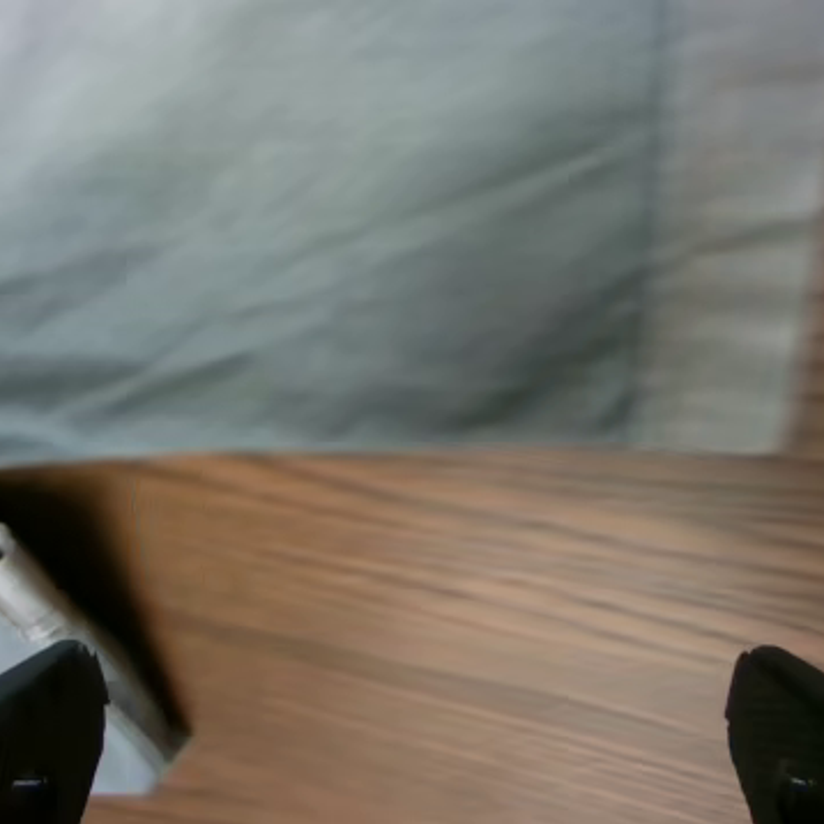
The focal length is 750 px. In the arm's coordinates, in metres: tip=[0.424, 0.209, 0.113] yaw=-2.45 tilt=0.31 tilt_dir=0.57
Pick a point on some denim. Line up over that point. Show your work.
Denim: at (261, 208)
Spot straight below the gripper: (552, 380)
Gap right in the picture ≈ -0.084 m
Gap up in the picture ≈ 0.041 m
Picture right, in the arm's axes = (cos(yaw), sin(yaw)) = (cos(-2.45), sin(-2.45)) = (-0.770, -0.638)
Picture up, in the arm's axes = (-sin(yaw), cos(yaw)) = (0.638, -0.770)
Move = gap right * picture right + gap up * picture up = -0.084 * (-0.770, -0.638) + 0.041 * (0.638, -0.770) = (0.091, 0.022) m
Goal = tip + move = (0.424, 0.209) + (0.091, 0.022) = (0.515, 0.231) m
Length of the move = sqrt(0.091^2 + 0.022^2) = 0.094 m
Lined up before the move (within 0.02 m)? 0.094 >= 0.02, so no
